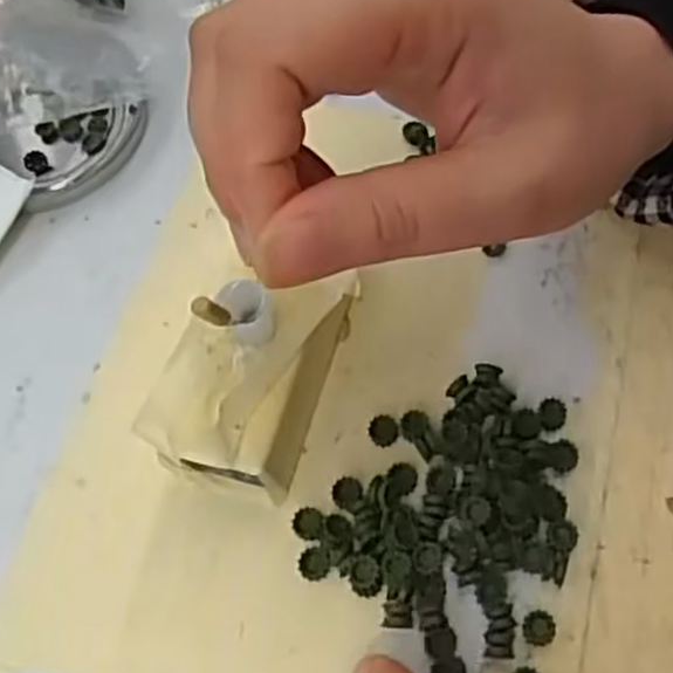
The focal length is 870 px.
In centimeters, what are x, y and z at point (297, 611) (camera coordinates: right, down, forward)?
(-0.9, 7.4, 25.4)

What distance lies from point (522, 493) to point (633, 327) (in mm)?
68

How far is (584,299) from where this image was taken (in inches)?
10.79

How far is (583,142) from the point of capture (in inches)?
7.22

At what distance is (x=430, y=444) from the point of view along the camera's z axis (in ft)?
0.858

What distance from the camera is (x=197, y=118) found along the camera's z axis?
18.2cm

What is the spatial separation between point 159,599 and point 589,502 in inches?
4.84

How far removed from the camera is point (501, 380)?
267 mm

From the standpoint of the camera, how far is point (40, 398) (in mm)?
292

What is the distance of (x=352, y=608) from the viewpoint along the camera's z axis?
25.0 centimetres

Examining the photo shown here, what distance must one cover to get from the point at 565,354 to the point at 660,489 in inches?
1.91

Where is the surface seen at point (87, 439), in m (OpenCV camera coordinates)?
(-0.073, 0.029, 0.283)

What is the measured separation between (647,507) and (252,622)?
115mm

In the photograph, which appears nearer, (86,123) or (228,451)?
(228,451)

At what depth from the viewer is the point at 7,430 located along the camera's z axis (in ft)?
0.951

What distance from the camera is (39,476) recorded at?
0.924ft

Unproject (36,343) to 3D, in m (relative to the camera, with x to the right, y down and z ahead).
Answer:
(-0.094, 0.000, 0.300)

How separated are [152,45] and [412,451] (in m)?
0.184

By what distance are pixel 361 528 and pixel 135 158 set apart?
0.505 ft
